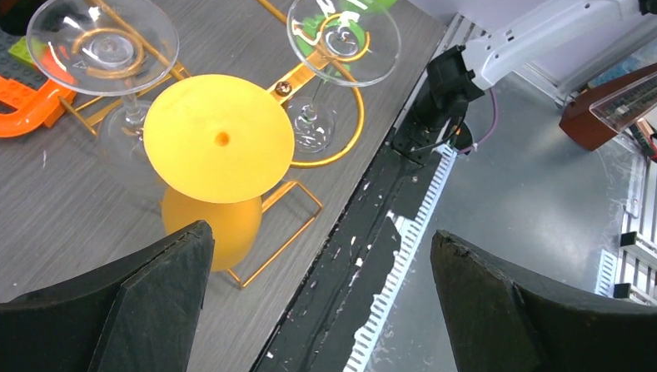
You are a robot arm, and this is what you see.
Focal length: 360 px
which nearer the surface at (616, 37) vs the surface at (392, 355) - the surface at (392, 355)
